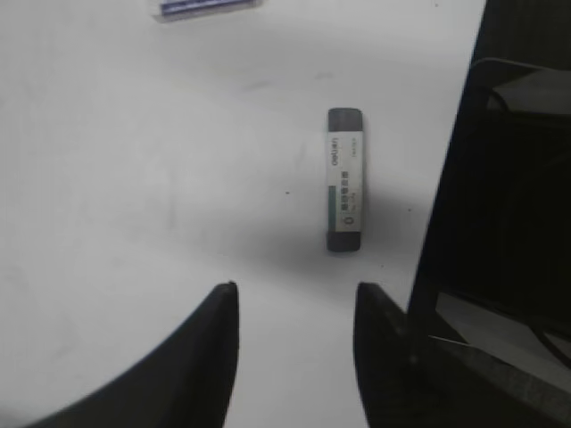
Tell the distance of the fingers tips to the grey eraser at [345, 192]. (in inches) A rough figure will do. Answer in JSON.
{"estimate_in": 4}
